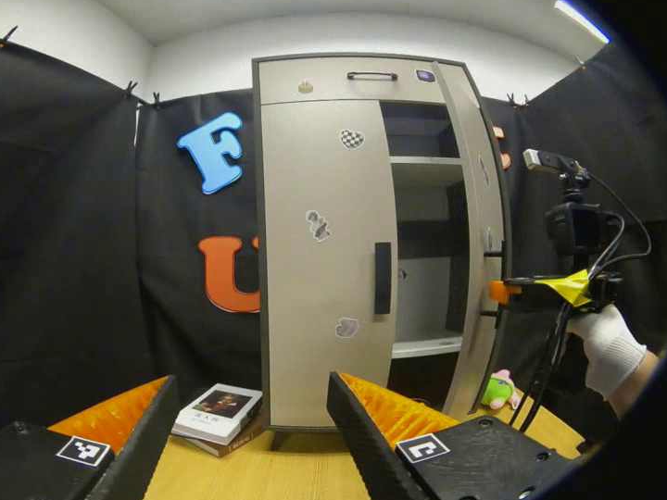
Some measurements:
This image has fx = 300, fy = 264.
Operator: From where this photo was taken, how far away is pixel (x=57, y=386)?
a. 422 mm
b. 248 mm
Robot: b
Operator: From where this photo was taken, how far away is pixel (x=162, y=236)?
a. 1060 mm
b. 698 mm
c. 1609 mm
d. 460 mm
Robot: d
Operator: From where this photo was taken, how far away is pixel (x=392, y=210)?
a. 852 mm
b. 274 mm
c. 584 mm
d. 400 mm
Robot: b
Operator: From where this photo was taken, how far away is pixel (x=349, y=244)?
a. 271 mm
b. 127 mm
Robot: a
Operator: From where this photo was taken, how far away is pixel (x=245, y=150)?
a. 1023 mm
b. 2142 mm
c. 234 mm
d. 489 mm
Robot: d
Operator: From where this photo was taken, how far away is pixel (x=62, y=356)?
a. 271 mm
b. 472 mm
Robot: a
